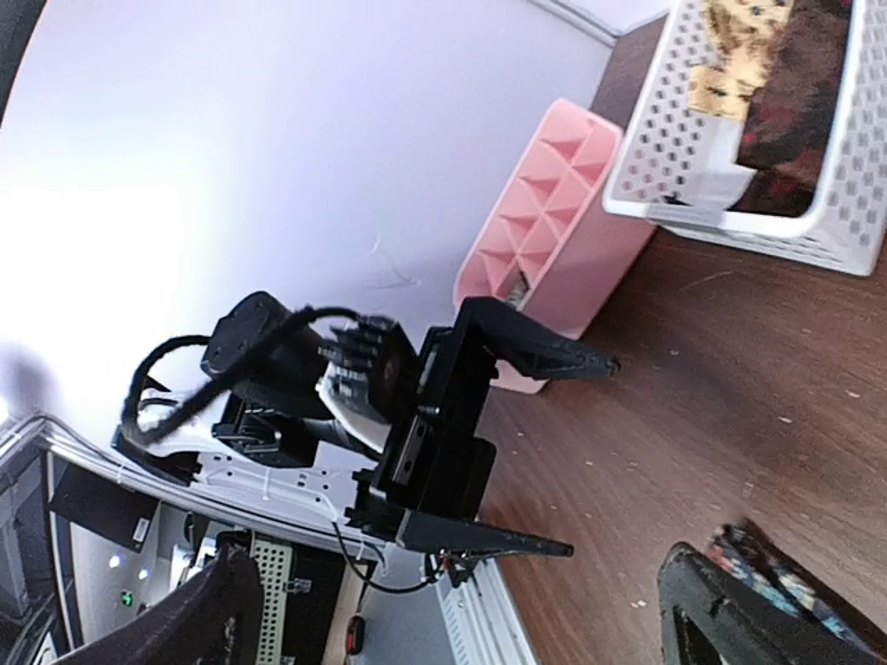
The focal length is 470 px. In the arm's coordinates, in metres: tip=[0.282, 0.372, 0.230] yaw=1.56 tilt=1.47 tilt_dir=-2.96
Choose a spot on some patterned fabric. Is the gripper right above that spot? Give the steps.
Patterned fabric: at (743, 554)
Spot straight below the gripper: (849, 593)
Offset right in the picture ≈ -0.048 m
Offset up in the picture ≈ 0.054 m
Picture right, in the arm's axes = (cos(yaw), sin(yaw)) = (cos(1.56), sin(1.56)) = (0.011, 1.000)
Picture up, in the arm's axes = (-sin(yaw), cos(yaw)) = (-1.000, 0.011)
Move = offset right · picture right + offset up · picture up = -0.048 · (0.011, 1.000) + 0.054 · (-1.000, 0.011) = (-0.055, -0.047) m
Target = tip + move = (0.282, 0.372) + (-0.055, -0.047) = (0.227, 0.325) m
Length of the move = √((-0.055)² + (-0.047)²) = 0.072 m
Lined up (within 0.02 m)? 0.072 ≥ 0.02, so no
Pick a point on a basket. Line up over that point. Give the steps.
Basket: at (672, 144)
Spot straight below the gripper: (849, 593)
Offset right in the picture ≈ 0.100 m (as if seen from straight overhead; perspective puts the point's pixel left of the landing spot)
Offset up in the picture ≈ 0.333 m
Picture right, in the arm's axes = (cos(yaw), sin(yaw)) = (cos(1.56), sin(1.56)) = (0.011, 1.000)
Picture up, in the arm's axes = (-sin(yaw), cos(yaw)) = (-1.000, 0.011)
Move = offset right · picture right + offset up · picture up = 0.100 · (0.011, 1.000) + 0.333 · (-1.000, 0.011) = (-0.332, 0.104) m
Target = tip + move = (0.282, 0.372) + (-0.332, 0.104) = (-0.050, 0.476) m
Length of the move = √((-0.332)² + 0.104²) = 0.348 m
Lined up to begin with (within 0.02 m)? 0.348 ≥ 0.02, so no
